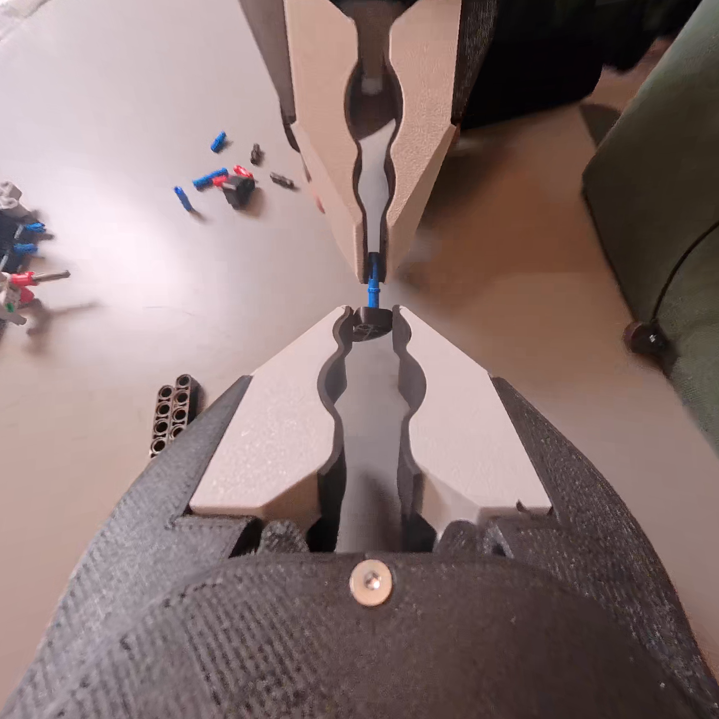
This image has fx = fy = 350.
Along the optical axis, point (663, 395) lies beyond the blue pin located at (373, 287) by 2.2 cm.
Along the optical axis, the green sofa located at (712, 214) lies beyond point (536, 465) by 7.7 cm.
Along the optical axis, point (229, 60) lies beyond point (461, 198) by 6.6 cm.
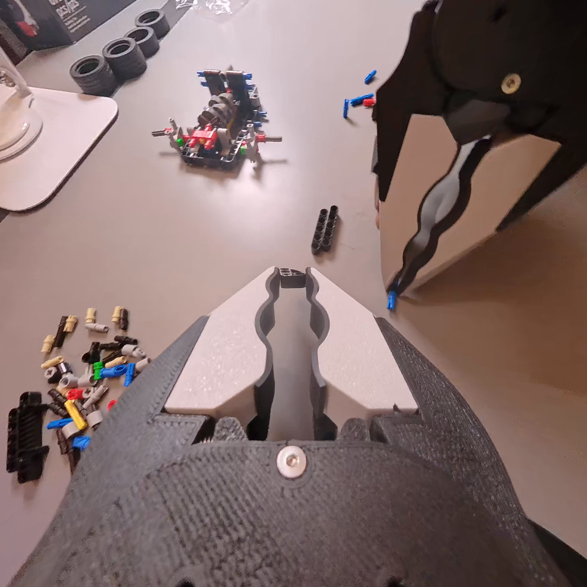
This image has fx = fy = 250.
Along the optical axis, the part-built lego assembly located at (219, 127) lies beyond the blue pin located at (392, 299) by 5.5 cm.
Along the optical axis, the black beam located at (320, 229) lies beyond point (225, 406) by 13.6 cm.
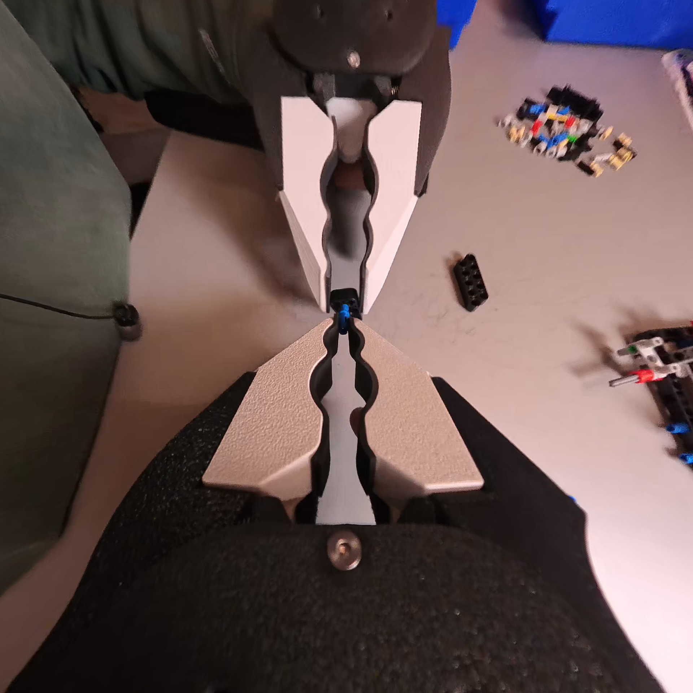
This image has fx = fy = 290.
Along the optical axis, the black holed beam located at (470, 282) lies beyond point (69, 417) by 5.1 cm.
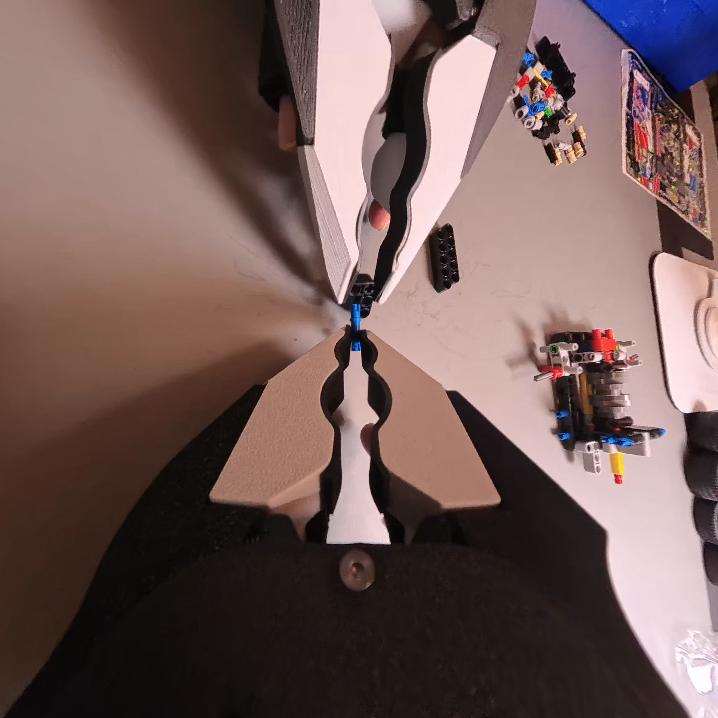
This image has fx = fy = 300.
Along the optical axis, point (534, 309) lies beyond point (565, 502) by 16.7 cm.
